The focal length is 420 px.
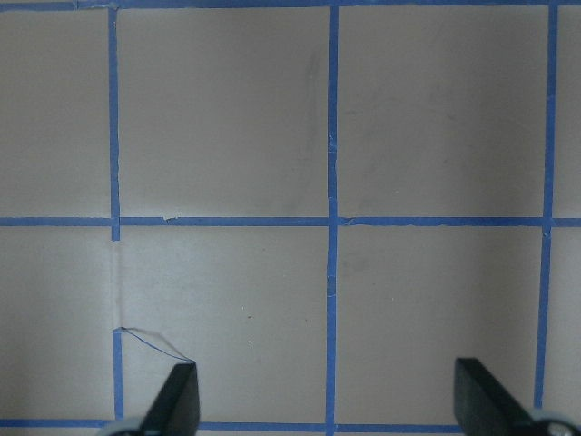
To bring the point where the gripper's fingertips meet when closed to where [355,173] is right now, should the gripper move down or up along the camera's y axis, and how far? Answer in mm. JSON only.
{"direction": "up", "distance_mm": 107}

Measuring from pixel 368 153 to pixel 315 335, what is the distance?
213mm

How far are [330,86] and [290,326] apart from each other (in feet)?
0.89

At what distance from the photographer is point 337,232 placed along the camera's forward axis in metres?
0.47

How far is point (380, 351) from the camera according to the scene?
1.580 feet

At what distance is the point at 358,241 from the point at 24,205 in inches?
15.02

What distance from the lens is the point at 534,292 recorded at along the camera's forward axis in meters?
0.47

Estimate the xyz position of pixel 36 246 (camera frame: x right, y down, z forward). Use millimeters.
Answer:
(-293, 33, 482)

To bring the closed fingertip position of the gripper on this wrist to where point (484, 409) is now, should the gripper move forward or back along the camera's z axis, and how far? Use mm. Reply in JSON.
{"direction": "back", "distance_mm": 37}

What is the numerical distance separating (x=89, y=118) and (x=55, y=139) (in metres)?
0.04

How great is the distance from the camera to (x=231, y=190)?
473 mm

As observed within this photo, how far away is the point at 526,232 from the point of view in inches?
18.47

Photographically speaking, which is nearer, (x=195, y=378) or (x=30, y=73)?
(x=195, y=378)

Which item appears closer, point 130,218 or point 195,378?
point 195,378

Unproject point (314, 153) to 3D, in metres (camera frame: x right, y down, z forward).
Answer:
(0.025, -0.072, 0.468)

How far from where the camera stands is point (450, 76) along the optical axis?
18.09 inches

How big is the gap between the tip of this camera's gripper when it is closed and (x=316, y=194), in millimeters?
322

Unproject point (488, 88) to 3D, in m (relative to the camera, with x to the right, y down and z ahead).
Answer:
(0.214, -0.141, 0.459)

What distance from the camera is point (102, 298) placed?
48.5 cm

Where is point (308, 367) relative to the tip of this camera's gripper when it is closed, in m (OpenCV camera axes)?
(0.006, 0.114, 0.325)

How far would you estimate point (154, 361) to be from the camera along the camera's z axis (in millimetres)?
488

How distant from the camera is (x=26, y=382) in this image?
1.620ft

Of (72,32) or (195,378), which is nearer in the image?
(195,378)

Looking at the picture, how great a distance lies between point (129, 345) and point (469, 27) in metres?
0.52

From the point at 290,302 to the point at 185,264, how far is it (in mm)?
127
